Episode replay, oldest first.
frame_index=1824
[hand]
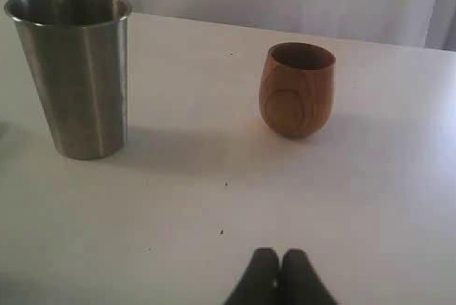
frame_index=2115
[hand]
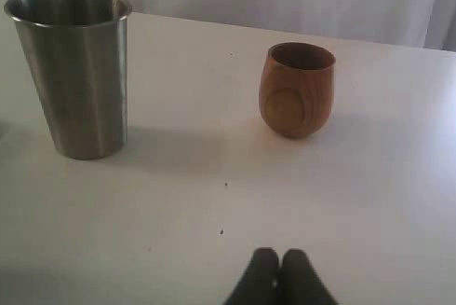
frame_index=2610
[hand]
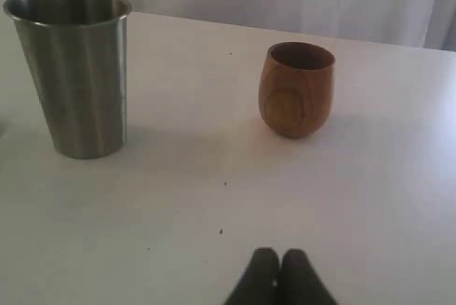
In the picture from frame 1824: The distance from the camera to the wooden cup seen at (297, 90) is forty-two centimetres.
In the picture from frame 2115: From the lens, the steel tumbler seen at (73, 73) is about thirty-four centimetres away.
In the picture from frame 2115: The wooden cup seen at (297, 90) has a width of seven centimetres.
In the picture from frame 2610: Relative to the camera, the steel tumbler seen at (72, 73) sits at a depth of thirty-four centimetres.
